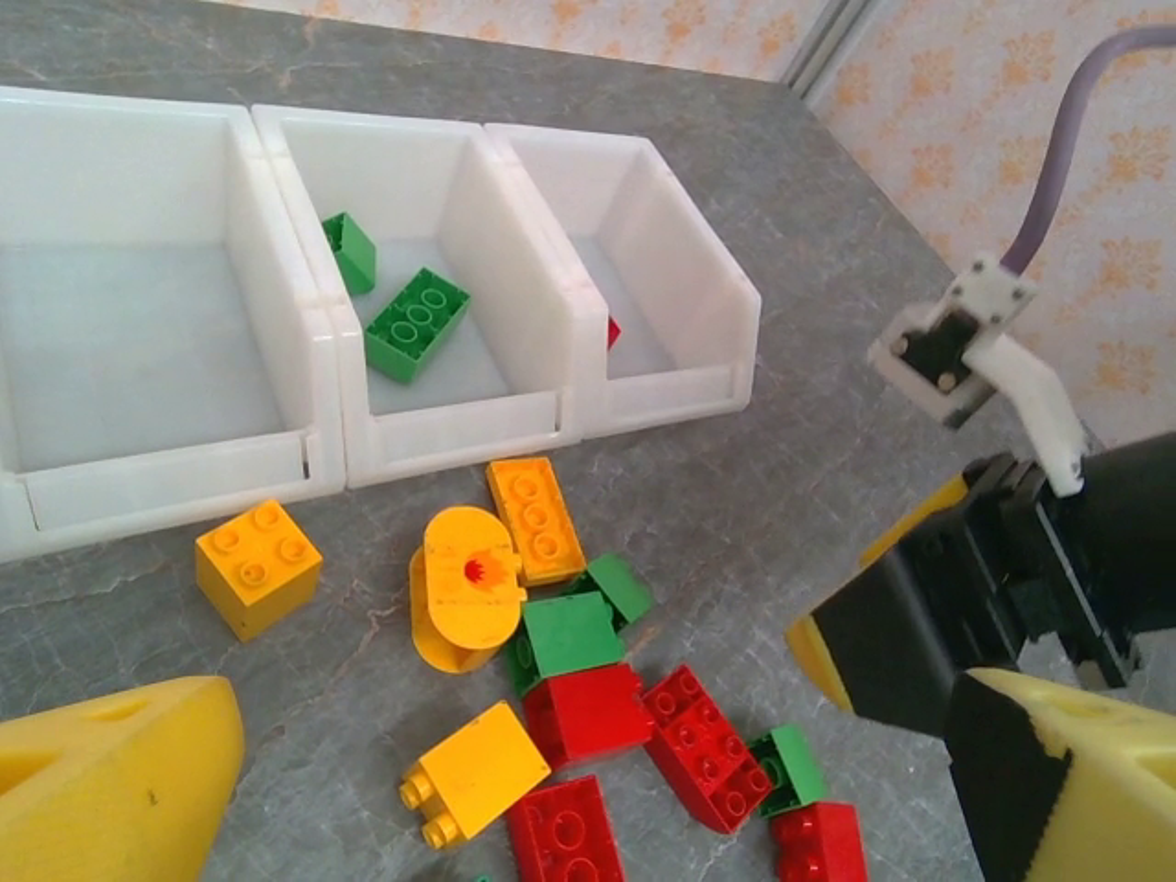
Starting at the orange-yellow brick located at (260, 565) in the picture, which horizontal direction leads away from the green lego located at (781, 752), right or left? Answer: left
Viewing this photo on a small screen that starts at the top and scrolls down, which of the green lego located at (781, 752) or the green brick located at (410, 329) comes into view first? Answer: the green brick
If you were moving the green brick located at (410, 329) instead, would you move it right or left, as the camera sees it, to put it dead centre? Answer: right
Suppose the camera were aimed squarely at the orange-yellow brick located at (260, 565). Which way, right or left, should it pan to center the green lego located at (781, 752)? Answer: right
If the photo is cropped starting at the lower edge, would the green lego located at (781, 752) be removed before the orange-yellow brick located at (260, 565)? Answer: yes
